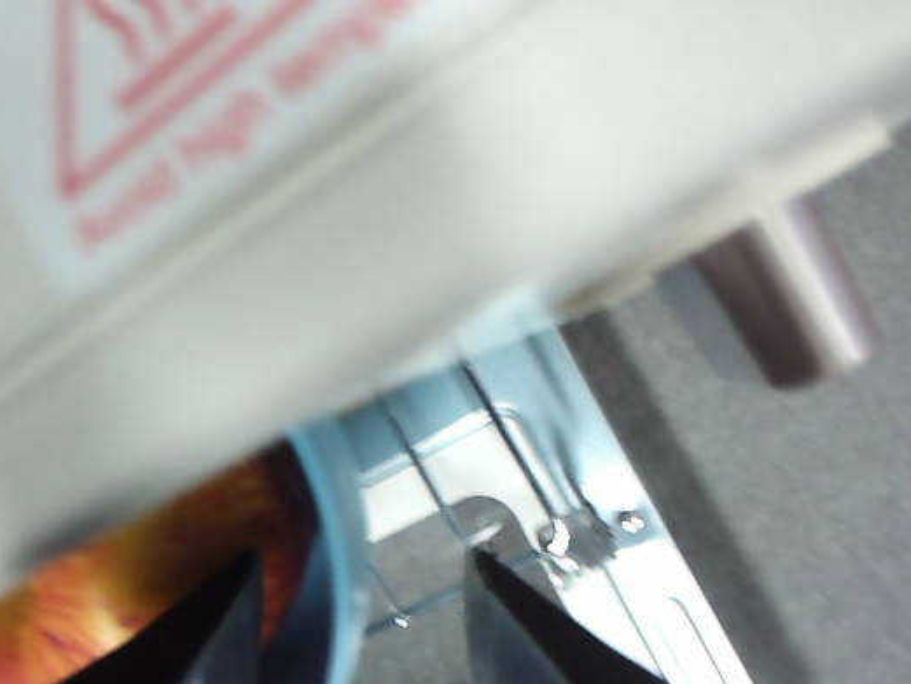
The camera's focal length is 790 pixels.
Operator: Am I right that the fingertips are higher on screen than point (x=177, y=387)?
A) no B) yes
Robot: A
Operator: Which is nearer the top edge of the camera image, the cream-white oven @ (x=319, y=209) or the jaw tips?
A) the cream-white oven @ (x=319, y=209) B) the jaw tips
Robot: A
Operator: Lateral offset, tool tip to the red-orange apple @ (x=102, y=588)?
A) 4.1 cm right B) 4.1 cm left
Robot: B
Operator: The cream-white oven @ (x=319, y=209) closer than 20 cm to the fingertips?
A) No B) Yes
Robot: B
